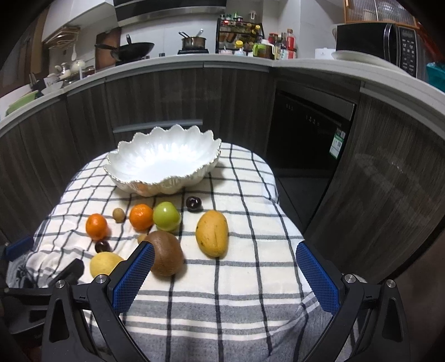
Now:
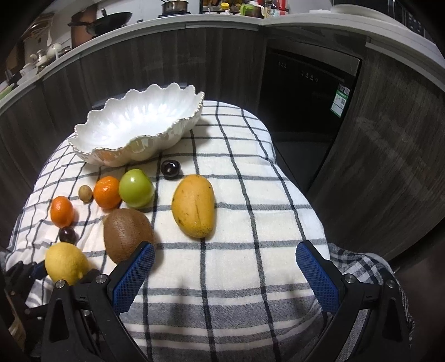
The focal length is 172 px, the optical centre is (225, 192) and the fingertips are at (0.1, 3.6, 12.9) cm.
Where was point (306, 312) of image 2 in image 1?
[293, 314]
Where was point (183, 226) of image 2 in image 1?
[204, 247]
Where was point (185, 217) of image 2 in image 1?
[206, 241]
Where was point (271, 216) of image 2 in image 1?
[270, 244]
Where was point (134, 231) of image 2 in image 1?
[170, 247]
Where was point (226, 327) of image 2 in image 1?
[231, 322]
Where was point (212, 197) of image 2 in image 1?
[226, 227]
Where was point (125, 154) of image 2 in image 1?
[156, 188]
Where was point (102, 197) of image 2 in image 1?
[138, 220]
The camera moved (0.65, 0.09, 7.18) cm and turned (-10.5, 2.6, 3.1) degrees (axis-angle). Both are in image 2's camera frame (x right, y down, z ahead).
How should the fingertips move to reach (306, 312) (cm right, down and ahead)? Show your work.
Match in image 1: (293, 314)
Lens distortion: too large to triangulate
Depth ≈ 13.1 cm
Right of the camera ≈ 8.4 cm
Down from the camera ≈ 12.4 cm
From the fingertips = (right, down, depth) − fingertips = (8.4, 12.4, 13.1) − (0.1, 3.6, 12.9) = (8.3, 8.8, 0.2) cm
Between the fingers? no
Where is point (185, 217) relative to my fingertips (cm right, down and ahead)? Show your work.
Match in image 1: (206, 241)
Lens distortion: small
Without the rotation = (206, 241) rotated by (10.5, -2.6, -3.1) degrees = (201, 210)
Parallax in x = 201 − 185 = 16 px
Pixels from centre = 201 − 225 = -24 px
Depth = (focal length × move right − pixels from centre × move ahead) / parallax = (172 × 0.65 − (-24) × 7.18) / 16 = (111.8 − (-172.32)) / 16 = 284.12 / 16 = 17.8 cm
Right of the camera = (x − centre x) × depth / focal length = (185 − 225) × 17.8 / 172 = -4.1 cm
Down from the camera = (y − centre y) × depth / focal length = (217 − 192) × 17.8 / 172 = 2.6 cm
From the fingertips = (right, down, depth) − fingertips = (-4.1, 2.6, 17.8) − (0.1, 3.6, 12.9) = (-4.2, -1.0, 4.9) cm
Between the fingers? no
